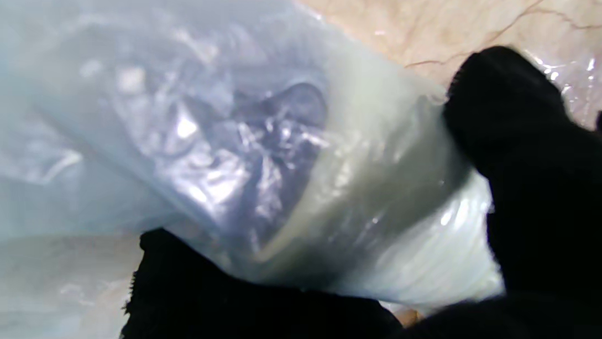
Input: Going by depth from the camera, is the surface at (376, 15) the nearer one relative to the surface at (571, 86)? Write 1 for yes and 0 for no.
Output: 1
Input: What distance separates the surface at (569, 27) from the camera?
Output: 16.3 centimetres
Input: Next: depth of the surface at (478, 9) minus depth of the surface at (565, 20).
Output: -2.7 centimetres
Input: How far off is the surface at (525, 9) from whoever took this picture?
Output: 14.2 centimetres
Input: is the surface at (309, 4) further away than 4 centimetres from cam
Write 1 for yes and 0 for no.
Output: 1
